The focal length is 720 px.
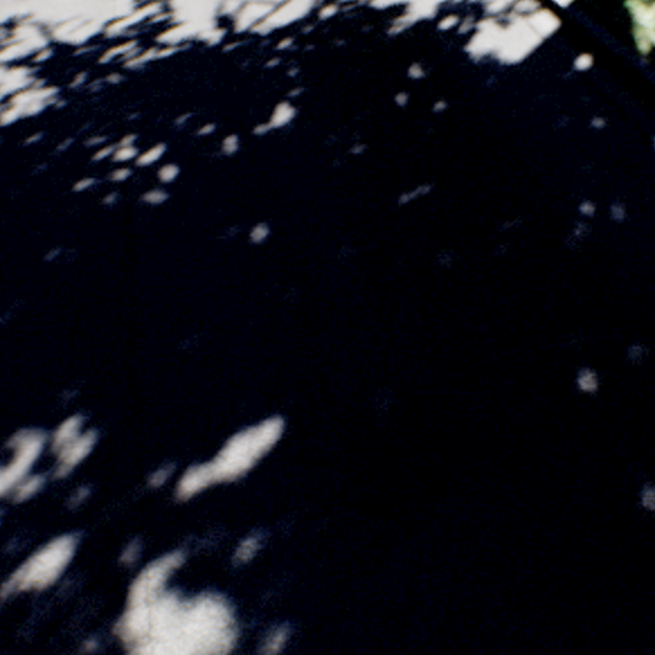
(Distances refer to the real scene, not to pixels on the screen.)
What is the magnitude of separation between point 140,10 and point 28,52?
4.33 ft

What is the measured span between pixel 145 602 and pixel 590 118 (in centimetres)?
469

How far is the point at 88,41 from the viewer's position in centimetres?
811

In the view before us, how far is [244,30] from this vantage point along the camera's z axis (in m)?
7.73

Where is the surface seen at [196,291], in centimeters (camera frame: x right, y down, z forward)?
(-83, -27, 501)

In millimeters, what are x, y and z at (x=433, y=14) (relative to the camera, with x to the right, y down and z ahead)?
(1146, -3348, 7344)

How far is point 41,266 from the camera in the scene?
5.50 m

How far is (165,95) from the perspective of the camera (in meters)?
6.99

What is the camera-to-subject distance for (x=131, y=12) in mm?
8501

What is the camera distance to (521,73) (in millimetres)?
6260

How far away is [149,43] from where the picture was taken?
25.7ft

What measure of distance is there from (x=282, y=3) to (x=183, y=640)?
22.6 ft

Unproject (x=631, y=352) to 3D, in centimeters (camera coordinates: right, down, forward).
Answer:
(177, 13, 397)

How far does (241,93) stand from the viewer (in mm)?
6785

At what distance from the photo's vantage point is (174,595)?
11.8 feet
